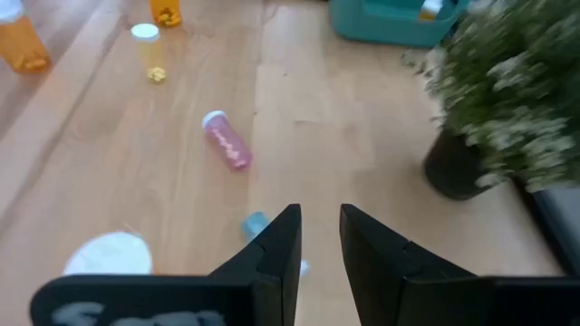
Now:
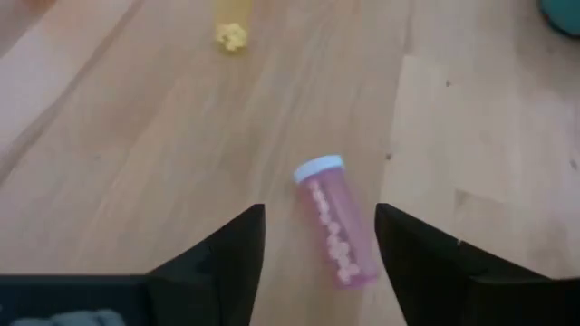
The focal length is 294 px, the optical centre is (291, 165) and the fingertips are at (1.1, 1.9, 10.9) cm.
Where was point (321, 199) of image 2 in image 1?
[220, 136]
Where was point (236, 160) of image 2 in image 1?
[171, 132]
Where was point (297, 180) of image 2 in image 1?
[203, 127]
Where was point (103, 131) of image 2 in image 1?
[96, 129]
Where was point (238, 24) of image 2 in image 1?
[159, 67]
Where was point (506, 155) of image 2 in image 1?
[320, 101]
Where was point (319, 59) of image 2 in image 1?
[209, 77]
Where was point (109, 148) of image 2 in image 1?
[101, 136]
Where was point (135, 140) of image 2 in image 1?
[114, 130]
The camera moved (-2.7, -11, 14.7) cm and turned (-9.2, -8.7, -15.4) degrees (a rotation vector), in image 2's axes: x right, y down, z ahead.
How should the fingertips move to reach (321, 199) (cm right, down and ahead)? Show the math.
In image 1: (220, 136)
Lens distortion: small
With the camera's turn undone = (220, 136) rotated by (9.2, 8.7, 15.4) degrees = (281, 77)
Disparity in y = 77 - 199 = -122 px
Pixels from centre = 77 - 165 = -88 px
Depth = (focal length * move down - pixels from centre * move ahead) / disparity = (294 * (-11) - (-88) * 14.7) / (-122) = (-3234 - (-1293.6)) / (-122) = -1940.4 / (-122) = 15.9 cm
Right of the camera = (x - centre x) * depth / focal length = (321 - 291) * 15.9 / 294 = 1.6 cm
Down from the camera = (y - centre y) * depth / focal length = (199 - 165) * 15.9 / 294 = 1.8 cm
From the fingertips = (right, down, depth) - fingertips = (1.6, 1.8, 15.9) - (1.1, 1.9, 10.9) = (0.5, -0.1, 5.0) cm
Would closing now pinch that exact spot? no
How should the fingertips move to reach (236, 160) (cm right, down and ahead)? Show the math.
In image 1: (171, 132)
Lens distortion: small
With the camera's turn undone = (171, 132) rotated by (9.2, 8.7, 15.4) degrees = (235, 61)
Disparity in y = 61 - 160 = -99 px
Pixels from centre = 61 - 165 = -104 px
Depth = (focal length * move down - pixels from centre * move ahead) / disparity = (294 * (-11) - (-104) * 14.7) / (-99) = (-3234 - (-1528.8)) / (-99) = -1705.2 / (-99) = 17.2 cm
Right of the camera = (x - centre x) * depth / focal length = (236 - 291) * 17.2 / 294 = -3.2 cm
Down from the camera = (y - centre y) * depth / focal length = (160 - 165) * 17.2 / 294 = -0.3 cm
From the fingertips = (right, down, depth) - fingertips = (-3.2, -0.3, 17.2) - (1.1, 1.9, 10.9) = (-4.3, -2.2, 6.3) cm
Would closing now pinch that exact spot? no
